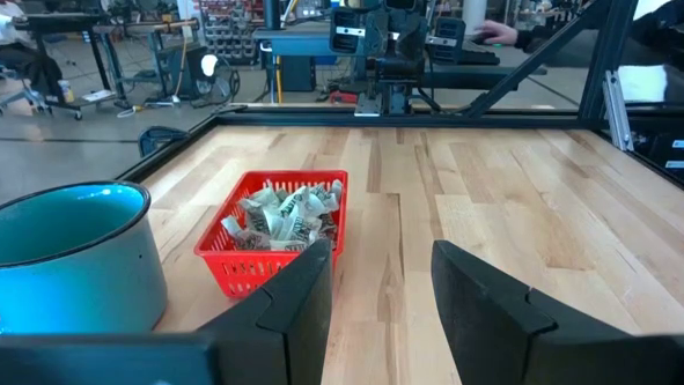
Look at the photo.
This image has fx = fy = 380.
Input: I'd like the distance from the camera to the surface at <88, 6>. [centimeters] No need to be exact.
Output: 325 cm
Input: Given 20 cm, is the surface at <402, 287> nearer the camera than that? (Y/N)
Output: N
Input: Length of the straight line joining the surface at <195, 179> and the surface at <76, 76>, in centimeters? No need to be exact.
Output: 387 cm
